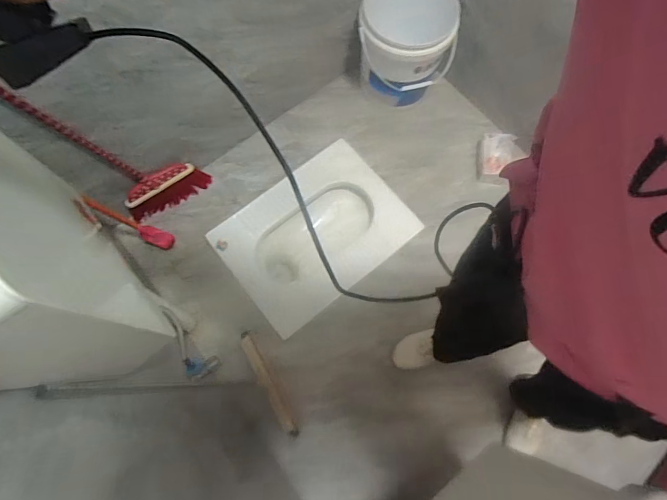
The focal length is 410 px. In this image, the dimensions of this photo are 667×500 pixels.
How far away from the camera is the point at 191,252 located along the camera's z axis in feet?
4.259

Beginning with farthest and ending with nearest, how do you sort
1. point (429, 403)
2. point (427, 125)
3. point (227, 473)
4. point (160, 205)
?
point (427, 125), point (160, 205), point (429, 403), point (227, 473)

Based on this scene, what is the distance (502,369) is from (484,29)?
1001mm

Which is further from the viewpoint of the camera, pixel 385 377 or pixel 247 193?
pixel 247 193

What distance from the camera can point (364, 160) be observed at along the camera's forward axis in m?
1.404

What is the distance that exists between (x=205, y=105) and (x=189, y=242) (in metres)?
0.428

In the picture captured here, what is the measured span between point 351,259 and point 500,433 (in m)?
0.665

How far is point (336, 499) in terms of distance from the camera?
3.617 ft

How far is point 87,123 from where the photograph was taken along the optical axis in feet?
3.080

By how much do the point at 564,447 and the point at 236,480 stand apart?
0.872m

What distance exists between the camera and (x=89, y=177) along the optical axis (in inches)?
42.88

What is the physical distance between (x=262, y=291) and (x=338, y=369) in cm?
35.7

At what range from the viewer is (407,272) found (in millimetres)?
1281

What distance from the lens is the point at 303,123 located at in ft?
4.692

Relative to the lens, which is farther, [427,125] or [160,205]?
[427,125]

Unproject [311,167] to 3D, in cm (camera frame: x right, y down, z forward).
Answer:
(-7.7, -28.4, 138.9)

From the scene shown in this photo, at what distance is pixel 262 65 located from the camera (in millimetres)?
1211

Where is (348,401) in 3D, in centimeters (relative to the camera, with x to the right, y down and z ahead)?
(4.4, 44.2, 118.0)

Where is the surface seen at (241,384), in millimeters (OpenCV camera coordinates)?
(-261, 380, 1147)

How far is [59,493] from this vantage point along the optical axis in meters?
0.399

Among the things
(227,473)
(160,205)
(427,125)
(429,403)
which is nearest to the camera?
(227,473)

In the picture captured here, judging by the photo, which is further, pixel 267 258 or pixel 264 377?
pixel 267 258

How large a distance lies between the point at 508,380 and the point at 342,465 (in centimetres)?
52.8
